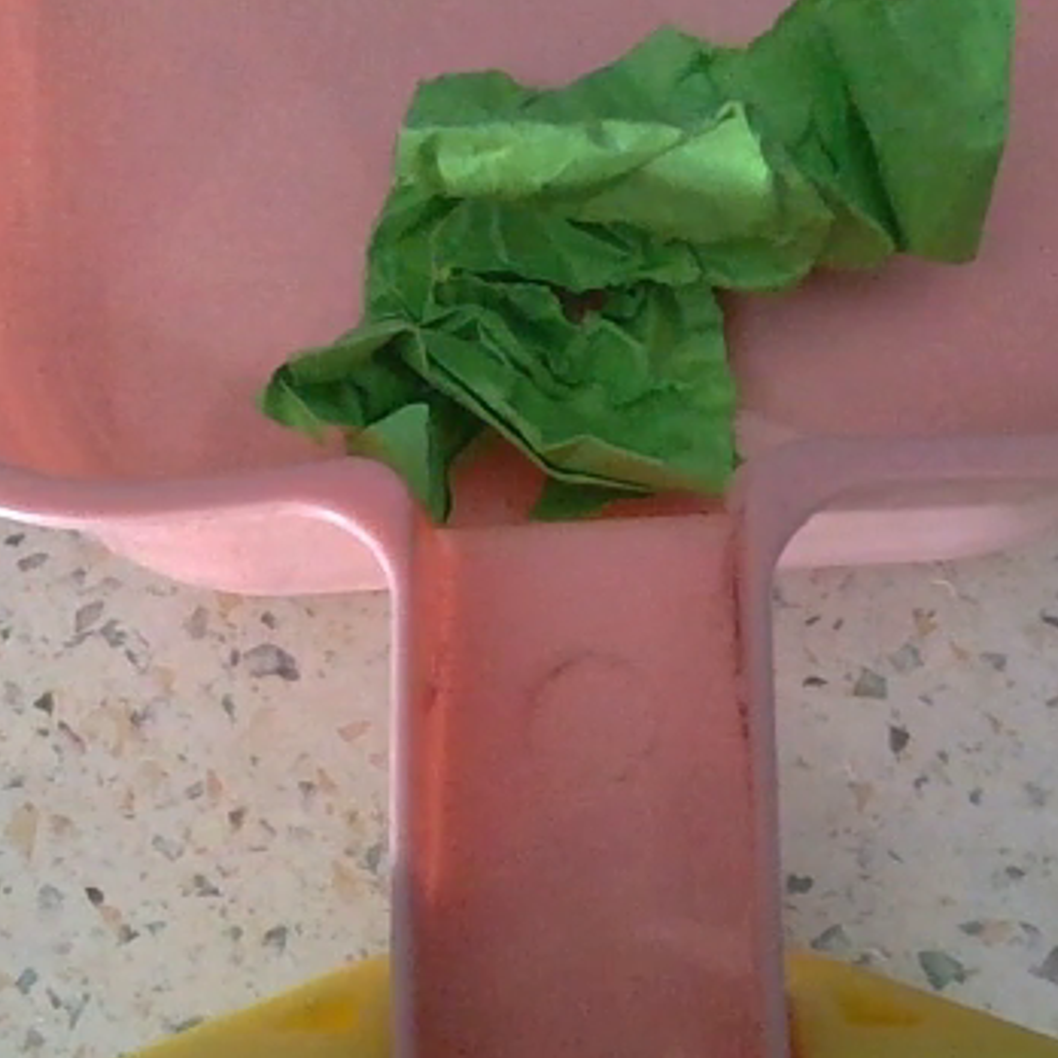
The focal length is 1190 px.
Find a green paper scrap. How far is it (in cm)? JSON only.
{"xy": [567, 229], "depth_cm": 11.5}
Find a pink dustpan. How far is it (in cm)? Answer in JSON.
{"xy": [123, 71], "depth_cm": 13.9}
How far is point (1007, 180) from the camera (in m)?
0.127
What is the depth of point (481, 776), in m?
0.084
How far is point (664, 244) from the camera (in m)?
0.116
